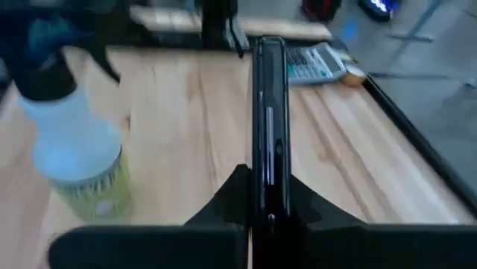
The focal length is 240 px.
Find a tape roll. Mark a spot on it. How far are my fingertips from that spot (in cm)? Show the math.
Where the fingertips would meet: at (260, 176), depth ≈ 10.9 cm
Tape roll: at (353, 78), depth ≈ 56.5 cm
Forward = object depth - fingertip depth = 56.5 - 10.9 = 45.6 cm
Right of the fingertips ≈ 26.4 cm
Down from the fingertips ≈ -15.1 cm
Distance = sqrt(forward^2 + right^2 + down^2) = sqrt(45.6^2 + 26.4^2 + (-15.1)^2) = 54.8 cm
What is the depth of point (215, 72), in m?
0.524
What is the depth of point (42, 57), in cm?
14.8
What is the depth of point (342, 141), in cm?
45.6
